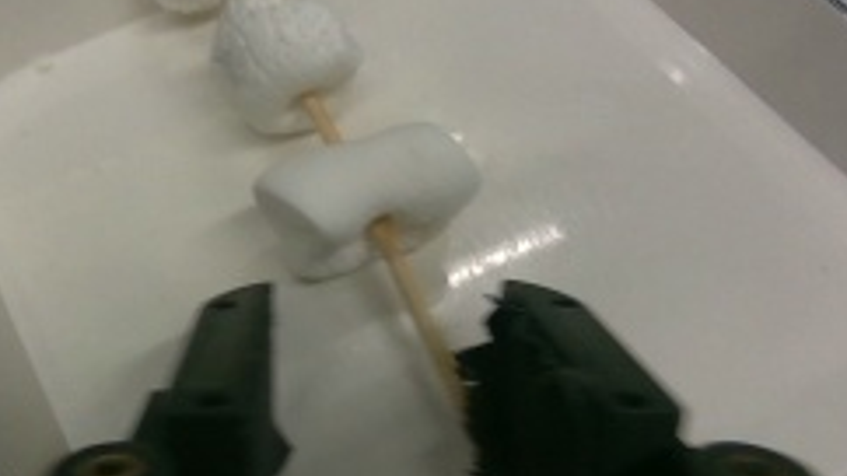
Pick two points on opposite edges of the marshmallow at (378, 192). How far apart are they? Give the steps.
Real size ≈ 2.9 cm
Opposite edges: (278, 229), (469, 159)
Size in pixels = √((469 − 278)² + (229 − 159)²) = 203 px
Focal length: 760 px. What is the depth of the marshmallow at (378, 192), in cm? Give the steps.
Depth = focal length × real size / size in pixels = 760 × 2.9 / 203 = 10.9 cm
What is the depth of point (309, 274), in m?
0.119
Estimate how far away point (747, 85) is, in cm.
13.7
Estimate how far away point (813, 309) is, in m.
0.119
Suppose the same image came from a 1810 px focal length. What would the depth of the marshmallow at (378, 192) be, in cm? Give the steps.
Depth = focal length × real size / size in pixels = 1810 × 2.9 / 203 = 25.9 cm
